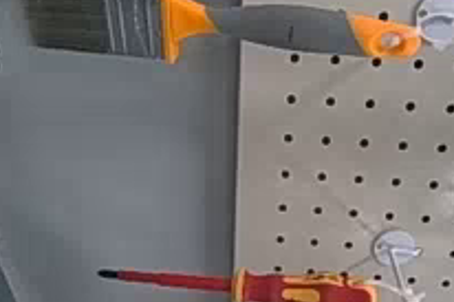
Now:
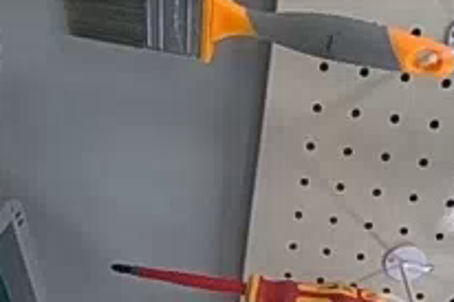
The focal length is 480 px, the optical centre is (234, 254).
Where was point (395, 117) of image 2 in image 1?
[370, 103]
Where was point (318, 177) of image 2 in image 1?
[299, 168]
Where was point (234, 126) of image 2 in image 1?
[212, 124]
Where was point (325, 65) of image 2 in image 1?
[295, 56]
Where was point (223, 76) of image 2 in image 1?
[197, 74]
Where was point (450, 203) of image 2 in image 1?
[434, 185]
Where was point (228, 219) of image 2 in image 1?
[214, 217]
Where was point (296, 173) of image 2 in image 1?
[277, 166]
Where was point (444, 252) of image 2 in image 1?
[432, 234]
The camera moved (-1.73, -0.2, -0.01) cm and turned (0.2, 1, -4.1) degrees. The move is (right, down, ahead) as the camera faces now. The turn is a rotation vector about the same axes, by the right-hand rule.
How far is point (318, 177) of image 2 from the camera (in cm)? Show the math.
In image 1: (299, 168)
Lens distortion: small
Corrected for the turn = (299, 168) rotated by (-0.2, -1, 4.1) degrees = (296, 174)
Disparity in x = 296 − 318 = -22 px
Pixels from centre = 296 − 234 = 62 px
Depth = (focal length × move right − pixels from centre × move ahead) / disparity = (480 × (-1.73) − 62 × (-0.01)) / (-22) = (-830.4 − (-0.62)) / (-22) = -829.78 / (-22) = 37.7 cm
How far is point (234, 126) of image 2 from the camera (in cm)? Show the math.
In image 1: (212, 124)
Lens distortion: small
Corrected for the turn = (212, 124) rotated by (-0.2, -1, 4.1) degrees = (213, 124)
Disparity in x = 213 − 234 = -21 px
Pixels from centre = 213 − 234 = -21 px
Depth = (focal length × move right − pixels from centre × move ahead) / disparity = (480 × (-1.73) − (-21) × (-0.01)) / (-21) = (-830.4 − 0.21) / (-21) = -830.61 / (-21) = 39.6 cm
